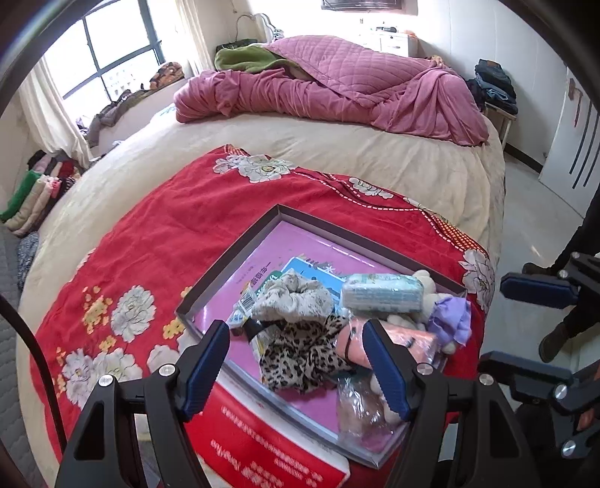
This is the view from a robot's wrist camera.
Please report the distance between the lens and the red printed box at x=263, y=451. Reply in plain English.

Estimated at 133 millimeters.

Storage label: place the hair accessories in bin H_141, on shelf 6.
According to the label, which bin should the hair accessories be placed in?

Bin H_141

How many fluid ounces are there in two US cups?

There are 16 US fluid ounces in two US cups.

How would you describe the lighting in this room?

Bright, with daylight from a window

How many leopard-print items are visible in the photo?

There is one leopard-print item visible.

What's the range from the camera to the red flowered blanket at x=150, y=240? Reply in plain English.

It's 407 millimeters away.

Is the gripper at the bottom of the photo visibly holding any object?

No, its jaws appear open and it is not visibly holding anything.

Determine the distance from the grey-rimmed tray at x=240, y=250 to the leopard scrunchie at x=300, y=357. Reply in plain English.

Close to 185 millimeters.

